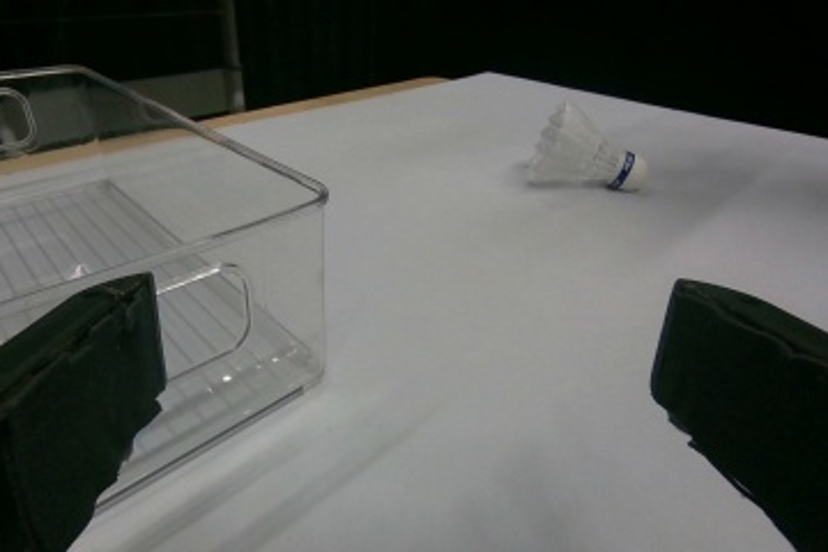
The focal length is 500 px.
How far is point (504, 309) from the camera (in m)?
0.24
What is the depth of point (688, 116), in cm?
54.8
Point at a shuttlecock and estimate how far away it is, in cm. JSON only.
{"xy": [580, 150], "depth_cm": 34.5}
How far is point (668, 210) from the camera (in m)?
0.34
